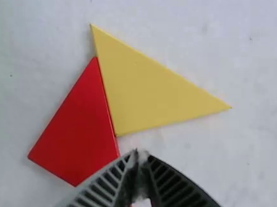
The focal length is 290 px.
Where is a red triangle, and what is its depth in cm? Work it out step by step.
Location: (78, 133)
Opposite edges: (60, 106), (116, 144)
Size in the image = sqrt((116 - 60)**2 + (144 - 106)**2) = 68 px
True size ~ 3.7 cm
Distance = focal length * true size / size in the image = 290 * 3.7 / 68 = 15.8 cm
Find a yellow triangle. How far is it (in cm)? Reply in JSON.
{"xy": [150, 89], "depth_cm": 15.7}
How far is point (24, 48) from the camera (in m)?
0.164
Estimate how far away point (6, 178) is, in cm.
15.9
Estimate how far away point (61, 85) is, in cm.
16.2
